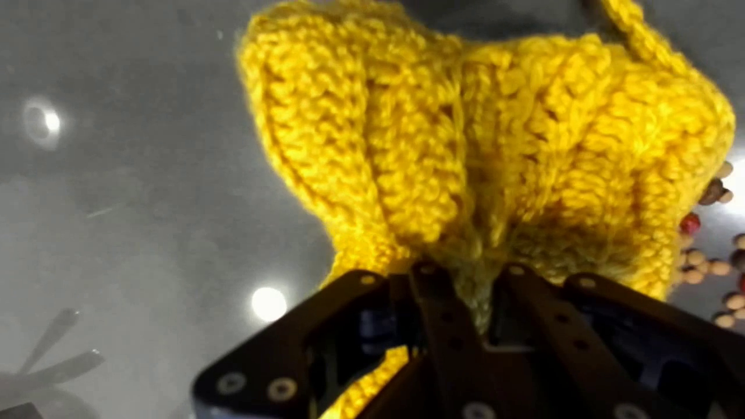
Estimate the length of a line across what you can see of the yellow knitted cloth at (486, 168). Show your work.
Real size ~ 9.1 cm
Edge pixels: (486, 42), (486, 331)
Size in the image = 331 - 42 = 289 px
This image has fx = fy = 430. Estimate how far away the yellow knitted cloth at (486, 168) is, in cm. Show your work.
Depth = focal length * real size / size in the image = 430 * 9.1 / 289 = 13.5 cm
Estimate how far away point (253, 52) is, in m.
0.128
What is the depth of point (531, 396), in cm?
8.3
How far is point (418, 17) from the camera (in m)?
0.162
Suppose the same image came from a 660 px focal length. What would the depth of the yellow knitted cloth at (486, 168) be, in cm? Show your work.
Depth = focal length * real size / size in the image = 660 * 9.1 / 289 = 20.8 cm
